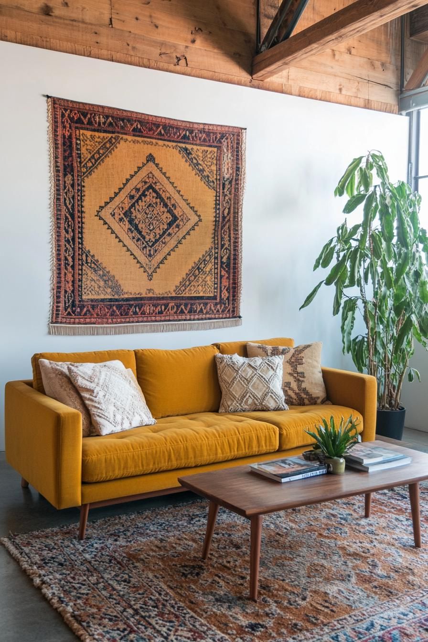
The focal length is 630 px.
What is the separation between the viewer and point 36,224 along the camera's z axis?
13.2 feet

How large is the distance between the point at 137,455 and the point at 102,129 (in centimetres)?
229

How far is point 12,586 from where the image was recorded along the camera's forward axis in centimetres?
238

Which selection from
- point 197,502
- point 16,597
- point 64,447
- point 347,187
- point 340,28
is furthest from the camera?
point 347,187

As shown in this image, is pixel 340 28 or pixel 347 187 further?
pixel 347 187

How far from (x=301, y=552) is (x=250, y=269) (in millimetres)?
2654

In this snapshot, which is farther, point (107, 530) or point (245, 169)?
point (245, 169)

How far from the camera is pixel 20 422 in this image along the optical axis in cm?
324

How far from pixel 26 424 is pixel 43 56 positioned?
234 centimetres

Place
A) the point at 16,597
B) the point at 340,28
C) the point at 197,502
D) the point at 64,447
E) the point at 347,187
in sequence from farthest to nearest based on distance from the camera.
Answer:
the point at 347,187
the point at 340,28
the point at 197,502
the point at 64,447
the point at 16,597

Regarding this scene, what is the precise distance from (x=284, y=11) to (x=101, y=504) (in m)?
3.78

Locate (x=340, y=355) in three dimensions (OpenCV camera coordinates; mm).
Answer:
(1107, 299, 5531)

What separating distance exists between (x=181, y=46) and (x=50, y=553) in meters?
3.54

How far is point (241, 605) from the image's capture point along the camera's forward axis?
224 centimetres

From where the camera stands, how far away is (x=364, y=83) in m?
5.49

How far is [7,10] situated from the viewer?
388 centimetres

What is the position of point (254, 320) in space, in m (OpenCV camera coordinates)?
(0.32, -0.01, 5.00)

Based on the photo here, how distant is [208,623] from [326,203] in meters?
3.89

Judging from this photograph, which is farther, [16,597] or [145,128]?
[145,128]

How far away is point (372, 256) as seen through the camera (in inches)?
183

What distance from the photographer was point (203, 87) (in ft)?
15.2

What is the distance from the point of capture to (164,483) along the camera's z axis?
3100mm

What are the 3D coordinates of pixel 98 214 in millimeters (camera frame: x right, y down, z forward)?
(-773, -709, 4211)
